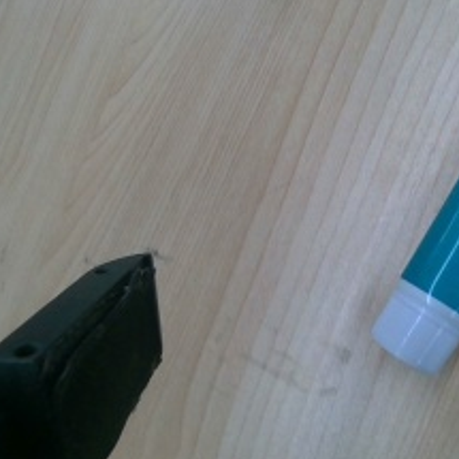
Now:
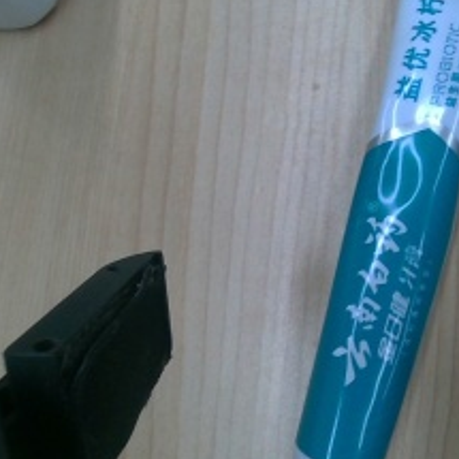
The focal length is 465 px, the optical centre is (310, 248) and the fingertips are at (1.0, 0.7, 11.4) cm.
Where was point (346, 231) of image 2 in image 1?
out of view
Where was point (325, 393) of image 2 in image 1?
[446, 231]
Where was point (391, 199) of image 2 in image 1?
out of view
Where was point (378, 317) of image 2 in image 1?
out of view
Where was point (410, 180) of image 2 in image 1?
out of view
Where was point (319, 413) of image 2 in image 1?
[435, 247]
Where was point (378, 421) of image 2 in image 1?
out of view
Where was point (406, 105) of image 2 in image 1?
out of view
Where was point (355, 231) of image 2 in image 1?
out of view
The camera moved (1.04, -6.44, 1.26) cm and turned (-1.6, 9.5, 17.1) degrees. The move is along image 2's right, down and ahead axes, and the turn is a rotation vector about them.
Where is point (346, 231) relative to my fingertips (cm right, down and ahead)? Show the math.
Match in image 1: out of view, so can't triangulate
Estimated depth ~ 15.4 cm
Right of the camera = (x - centre x) * depth / focal length = (346 - 310) * 15.4 / 465 = 1.2 cm
Down from the camera = (y - centre y) * depth / focal length = (231 - 248) * 15.4 / 465 = -0.6 cm
From the fingertips = (right, down, depth) - fingertips = (1.2, -0.6, 15.4) - (1.0, 0.7, 11.4) = (0.2, -1.3, 4.0) cm
Would the fingertips close on that exact spot? no
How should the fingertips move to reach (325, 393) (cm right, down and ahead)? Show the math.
Match in image 1: (446, 231)
Lens distortion: small
Without the rotation = (446, 231) rotated by (1.6, -9.5, -17.1) degrees = (354, 192)
Parallax in y = 192 - 393 = -201 px
Pixels from centre = 192 - 248 = -56 px
Depth = (focal length * move down - pixels from centre * move ahead) / parallax = (465 * (-6.44) - (-56) * 1.26) / (-201) = (-2994.6 - (-70.56)) / (-201) = -2924.04 / (-201) = 14.5 cm
Right of the camera = (x - centre x) * depth / focal length = (325 - 310) * 14.5 / 465 = 0.5 cm
Down from the camera = (y - centre y) * depth / focal length = (393 - 248) * 14.5 / 465 = 4.5 cm
From the fingertips = (right, down, depth) - fingertips = (0.5, 4.5, 14.5) - (1.0, 0.7, 11.4) = (-0.5, 3.8, 3.1) cm
Would the fingertips close on that exact spot? no
